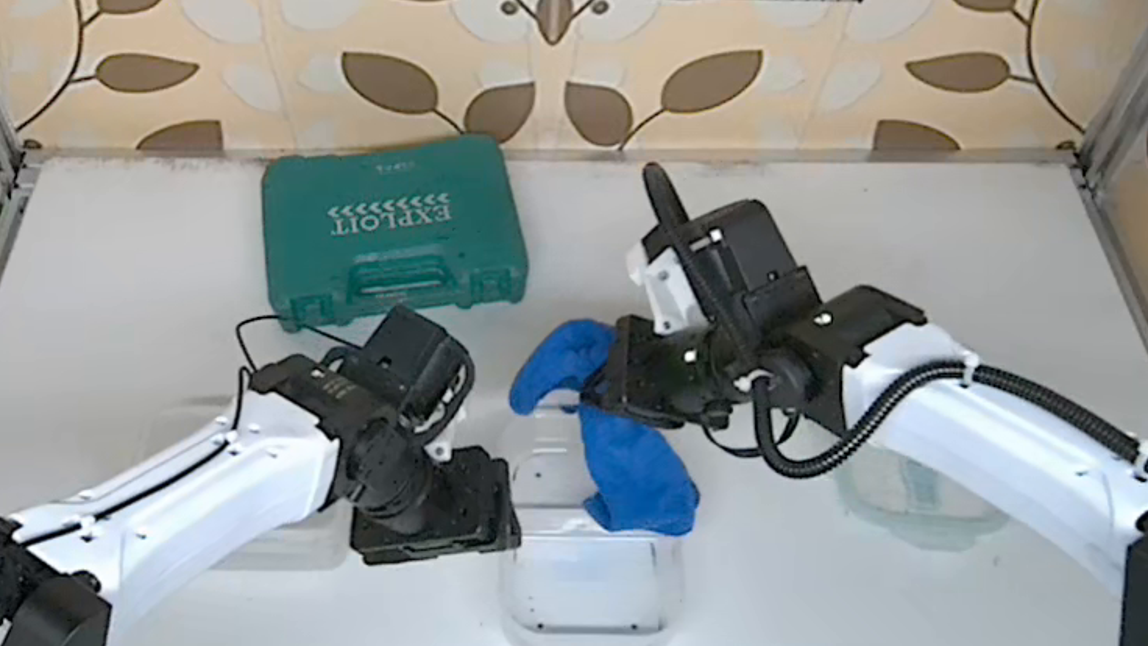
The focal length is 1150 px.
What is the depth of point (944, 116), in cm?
122.1
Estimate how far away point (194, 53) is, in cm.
116.1
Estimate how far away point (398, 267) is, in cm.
109.3
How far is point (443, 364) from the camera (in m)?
0.732
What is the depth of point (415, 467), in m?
0.744
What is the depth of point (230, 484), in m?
0.556
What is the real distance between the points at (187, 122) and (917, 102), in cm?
77.6
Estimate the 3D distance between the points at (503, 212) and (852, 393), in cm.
56.2
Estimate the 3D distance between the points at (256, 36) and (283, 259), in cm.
23.2
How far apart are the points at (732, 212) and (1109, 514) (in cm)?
27.7
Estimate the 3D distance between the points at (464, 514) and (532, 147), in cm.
58.1
